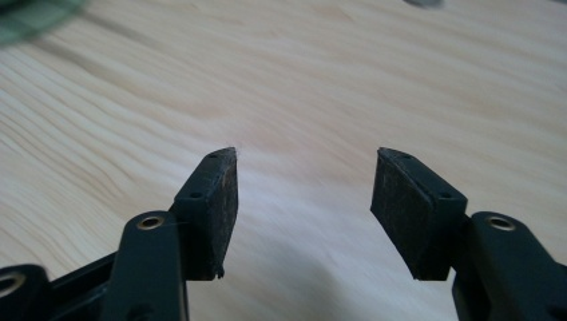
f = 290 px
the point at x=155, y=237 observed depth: 6.2 cm
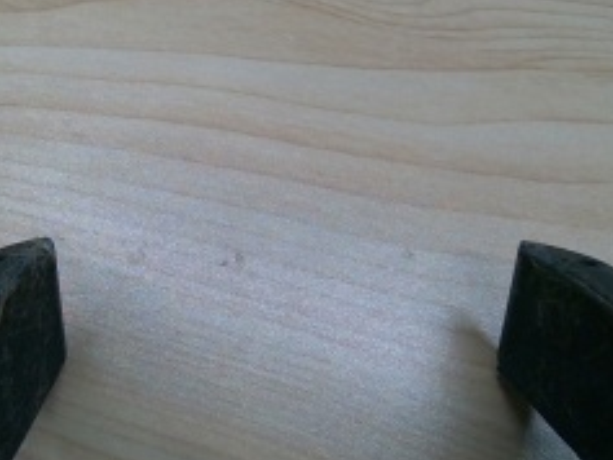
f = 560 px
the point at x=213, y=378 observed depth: 9.8 cm
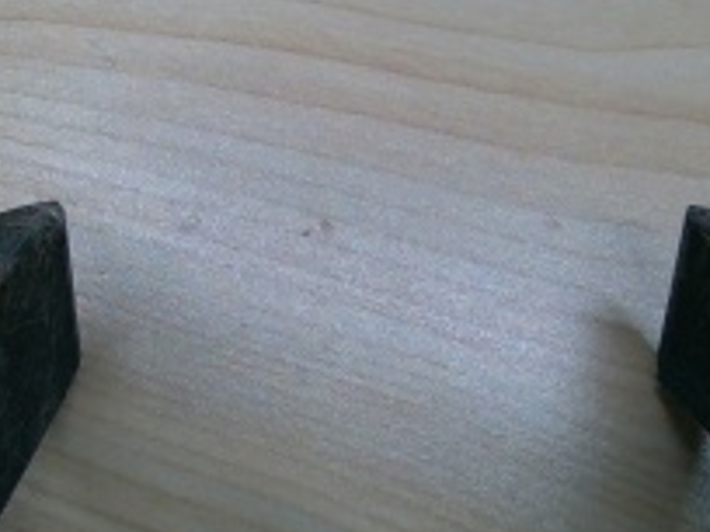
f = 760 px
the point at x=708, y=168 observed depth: 11.9 cm
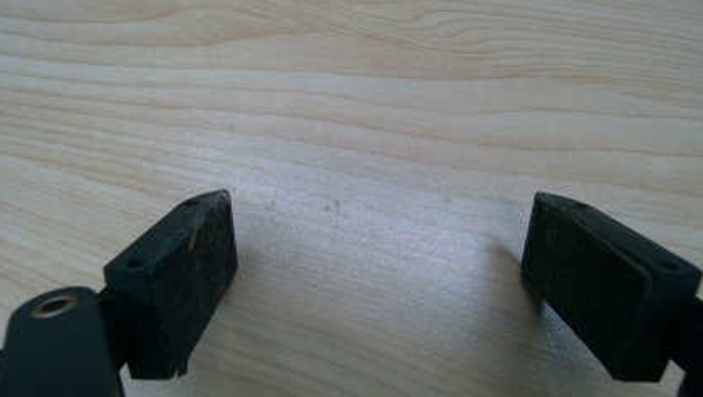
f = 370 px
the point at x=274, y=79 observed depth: 13.3 cm
